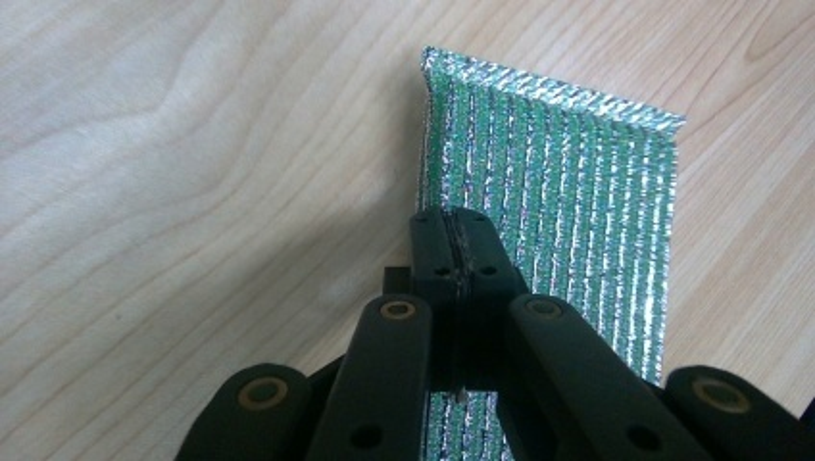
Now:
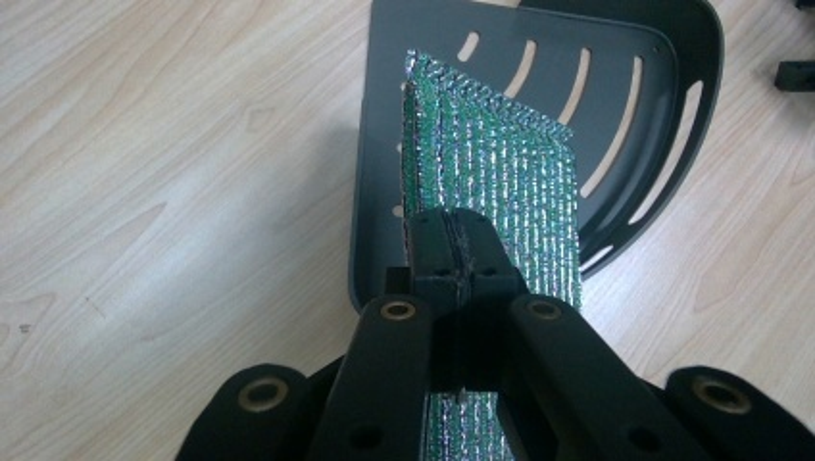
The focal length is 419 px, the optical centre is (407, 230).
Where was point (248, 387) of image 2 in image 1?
on the gripper
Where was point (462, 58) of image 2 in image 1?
out of view
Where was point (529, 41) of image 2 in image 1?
out of view
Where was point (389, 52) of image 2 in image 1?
out of view
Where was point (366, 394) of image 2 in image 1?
on the gripper
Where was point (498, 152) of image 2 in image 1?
moved
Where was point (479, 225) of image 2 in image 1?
on the gripper
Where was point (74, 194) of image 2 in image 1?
out of view
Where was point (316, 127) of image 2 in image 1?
out of view
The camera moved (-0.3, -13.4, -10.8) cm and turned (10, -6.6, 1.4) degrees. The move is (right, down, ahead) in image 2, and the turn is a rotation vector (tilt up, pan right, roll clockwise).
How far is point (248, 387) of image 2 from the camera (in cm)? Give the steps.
Match in image 1: it moves with the camera, so can't triangulate
Estimated depth ≈ 5.9 cm
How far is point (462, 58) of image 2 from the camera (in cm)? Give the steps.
Match in image 1: out of view, so can't triangulate
Estimated depth ≈ 27.6 cm
